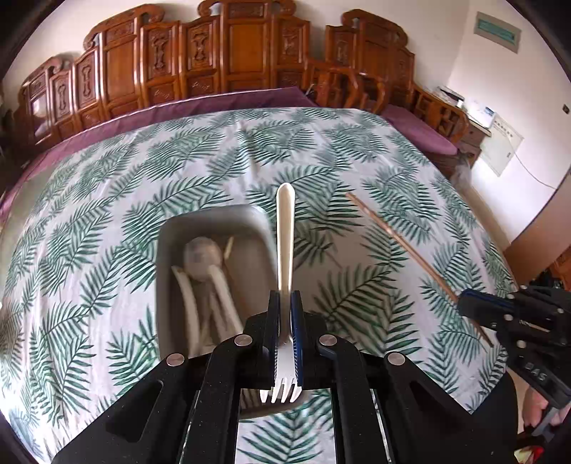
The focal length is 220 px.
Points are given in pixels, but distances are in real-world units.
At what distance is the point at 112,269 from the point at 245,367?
0.274 metres

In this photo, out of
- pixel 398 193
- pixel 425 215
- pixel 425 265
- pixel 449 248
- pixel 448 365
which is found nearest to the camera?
pixel 448 365

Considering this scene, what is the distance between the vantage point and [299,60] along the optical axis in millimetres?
910

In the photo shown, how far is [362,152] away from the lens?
450mm

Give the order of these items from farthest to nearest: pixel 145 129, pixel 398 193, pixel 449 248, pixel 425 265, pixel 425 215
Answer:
pixel 145 129 > pixel 398 193 > pixel 425 215 > pixel 449 248 > pixel 425 265

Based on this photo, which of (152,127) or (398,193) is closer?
(398,193)

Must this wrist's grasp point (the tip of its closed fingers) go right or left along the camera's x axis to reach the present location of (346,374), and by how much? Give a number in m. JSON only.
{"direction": "right", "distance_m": 0.021}

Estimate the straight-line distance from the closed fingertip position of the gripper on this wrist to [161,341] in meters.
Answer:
0.118

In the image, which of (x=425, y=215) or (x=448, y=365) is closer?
(x=448, y=365)

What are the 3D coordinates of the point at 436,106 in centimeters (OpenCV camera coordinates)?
(96.5, -87.1, 94.5)

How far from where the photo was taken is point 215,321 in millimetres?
211

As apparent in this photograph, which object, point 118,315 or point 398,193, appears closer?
point 118,315

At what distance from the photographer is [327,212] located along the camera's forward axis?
32.6 centimetres

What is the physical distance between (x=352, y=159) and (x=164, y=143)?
0.423 m

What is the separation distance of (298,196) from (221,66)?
1058 mm

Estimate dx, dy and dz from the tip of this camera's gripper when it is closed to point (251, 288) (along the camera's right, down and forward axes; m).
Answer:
(-0.038, 0.016, 0.112)

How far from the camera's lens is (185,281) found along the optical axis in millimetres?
221

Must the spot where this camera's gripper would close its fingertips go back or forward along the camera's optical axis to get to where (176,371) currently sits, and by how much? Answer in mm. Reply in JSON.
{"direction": "back", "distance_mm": 69}

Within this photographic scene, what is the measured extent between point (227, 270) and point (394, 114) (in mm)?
1240

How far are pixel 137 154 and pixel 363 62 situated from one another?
4.492 feet

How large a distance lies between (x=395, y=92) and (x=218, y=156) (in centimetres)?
145.6

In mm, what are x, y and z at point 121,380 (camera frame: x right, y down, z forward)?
(-182, 153, 157)

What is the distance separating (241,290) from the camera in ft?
0.788

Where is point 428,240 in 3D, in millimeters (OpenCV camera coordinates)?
(244, -5, 318)

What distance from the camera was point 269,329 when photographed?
0.088m

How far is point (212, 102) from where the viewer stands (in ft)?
2.733

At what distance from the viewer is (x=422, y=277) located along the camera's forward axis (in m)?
0.274
